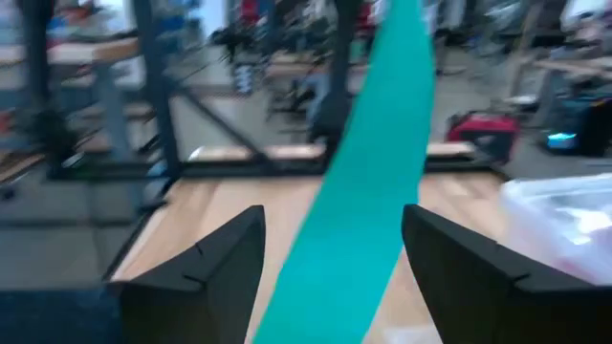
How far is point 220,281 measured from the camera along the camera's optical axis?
6.5 cm

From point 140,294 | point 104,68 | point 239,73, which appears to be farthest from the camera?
point 239,73

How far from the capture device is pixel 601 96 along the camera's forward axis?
252.0 cm

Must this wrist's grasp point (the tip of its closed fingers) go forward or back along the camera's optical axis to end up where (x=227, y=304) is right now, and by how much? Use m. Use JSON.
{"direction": "back", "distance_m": 0.039}

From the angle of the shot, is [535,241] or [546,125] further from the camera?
[546,125]

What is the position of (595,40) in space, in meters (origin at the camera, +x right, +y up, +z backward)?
(2.777, 1.234, -2.932)

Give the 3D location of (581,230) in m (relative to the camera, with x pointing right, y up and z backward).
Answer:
(0.249, -0.055, -0.275)

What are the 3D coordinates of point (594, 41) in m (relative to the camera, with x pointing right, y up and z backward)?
(2.766, 1.224, -2.930)

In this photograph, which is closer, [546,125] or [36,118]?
[36,118]

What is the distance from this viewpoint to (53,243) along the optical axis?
5.362 feet

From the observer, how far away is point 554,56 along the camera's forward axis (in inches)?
116.74

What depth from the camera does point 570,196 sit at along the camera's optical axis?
327mm

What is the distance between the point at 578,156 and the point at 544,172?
60.1cm

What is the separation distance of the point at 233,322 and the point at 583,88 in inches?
148.11

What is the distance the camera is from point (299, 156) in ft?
2.563

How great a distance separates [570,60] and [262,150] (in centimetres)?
351.8

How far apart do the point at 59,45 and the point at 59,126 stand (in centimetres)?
78.5

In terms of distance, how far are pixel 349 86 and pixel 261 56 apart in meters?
1.714

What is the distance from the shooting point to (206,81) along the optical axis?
4.846m

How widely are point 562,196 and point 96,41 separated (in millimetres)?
1519

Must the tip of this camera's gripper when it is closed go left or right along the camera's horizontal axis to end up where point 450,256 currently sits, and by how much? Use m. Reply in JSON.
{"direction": "right", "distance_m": 0.026}

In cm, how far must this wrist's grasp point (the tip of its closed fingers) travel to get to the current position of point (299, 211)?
47.4

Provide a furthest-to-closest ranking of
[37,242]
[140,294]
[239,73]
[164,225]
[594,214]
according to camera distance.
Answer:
[239,73], [37,242], [164,225], [594,214], [140,294]

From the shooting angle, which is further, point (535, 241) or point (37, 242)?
point (37, 242)

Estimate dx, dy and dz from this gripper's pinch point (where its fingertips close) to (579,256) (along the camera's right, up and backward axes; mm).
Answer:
(221, -55, -148)

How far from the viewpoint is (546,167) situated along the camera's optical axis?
8.118 feet

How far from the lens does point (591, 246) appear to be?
0.842 feet
